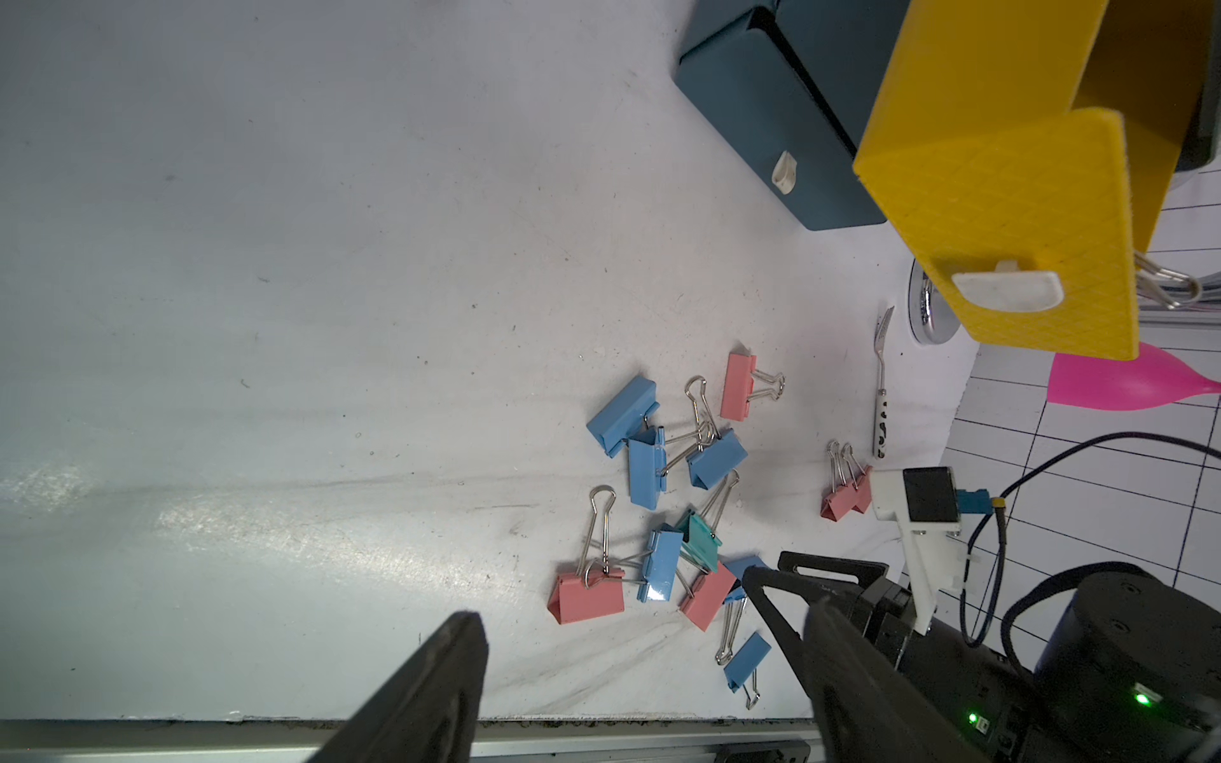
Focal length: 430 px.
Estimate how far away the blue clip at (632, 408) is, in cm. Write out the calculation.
Actual span ~ 5.3 cm
Edge pixels: (598, 442), (656, 385)
Apparent span = sqrt((656 - 598)**2 + (442 - 385)**2) = 81 px
Distance from the camera = focal length * actual span / apparent span = 430 * 5.3 / 81 = 28.1 cm
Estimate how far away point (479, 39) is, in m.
0.210
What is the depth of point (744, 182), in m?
0.335
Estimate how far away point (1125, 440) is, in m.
0.615
